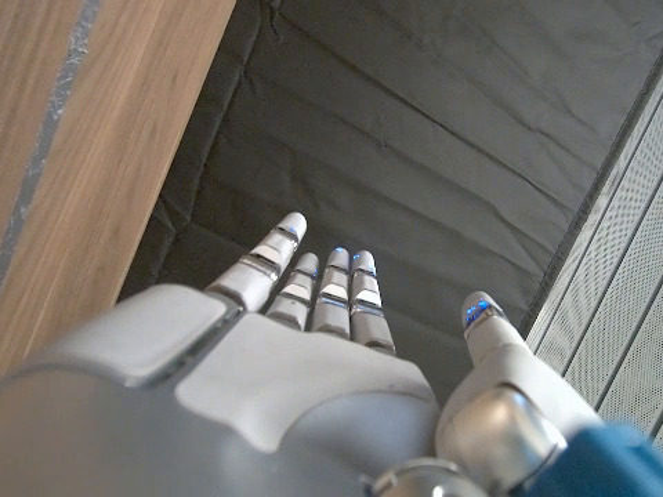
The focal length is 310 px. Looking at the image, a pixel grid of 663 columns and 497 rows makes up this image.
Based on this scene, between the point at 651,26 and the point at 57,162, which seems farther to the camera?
the point at 651,26

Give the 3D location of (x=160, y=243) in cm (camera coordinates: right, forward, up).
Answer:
(-31.4, 64.7, 0.7)

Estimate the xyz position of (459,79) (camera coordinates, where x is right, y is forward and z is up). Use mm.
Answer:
(265, 610, 321)

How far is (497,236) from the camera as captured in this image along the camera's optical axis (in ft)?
2.107

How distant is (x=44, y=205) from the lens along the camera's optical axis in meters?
0.411

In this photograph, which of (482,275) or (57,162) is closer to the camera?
(57,162)

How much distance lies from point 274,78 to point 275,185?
18.3 cm

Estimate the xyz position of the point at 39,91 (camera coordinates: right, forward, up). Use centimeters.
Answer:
(-27.1, 34.9, 13.6)

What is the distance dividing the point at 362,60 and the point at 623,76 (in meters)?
0.584

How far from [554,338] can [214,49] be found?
1686 mm

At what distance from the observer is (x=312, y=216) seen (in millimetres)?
638

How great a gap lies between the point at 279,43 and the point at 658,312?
4.858 feet

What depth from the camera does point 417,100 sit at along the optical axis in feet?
2.018

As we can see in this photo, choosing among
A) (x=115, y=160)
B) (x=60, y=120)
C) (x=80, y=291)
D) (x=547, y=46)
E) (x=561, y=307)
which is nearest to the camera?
(x=60, y=120)

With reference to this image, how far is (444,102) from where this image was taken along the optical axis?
61.5cm

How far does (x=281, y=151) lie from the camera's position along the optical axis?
62.7 cm

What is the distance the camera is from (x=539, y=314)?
0.662 m

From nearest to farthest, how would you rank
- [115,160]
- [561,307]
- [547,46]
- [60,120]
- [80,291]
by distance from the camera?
[60,120] < [115,160] < [80,291] < [547,46] < [561,307]

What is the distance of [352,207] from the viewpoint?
25.04 inches

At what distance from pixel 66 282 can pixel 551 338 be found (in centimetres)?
176.0

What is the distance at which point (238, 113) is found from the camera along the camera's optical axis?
0.621 meters

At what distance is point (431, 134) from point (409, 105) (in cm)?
6.9

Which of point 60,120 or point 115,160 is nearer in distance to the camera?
point 60,120
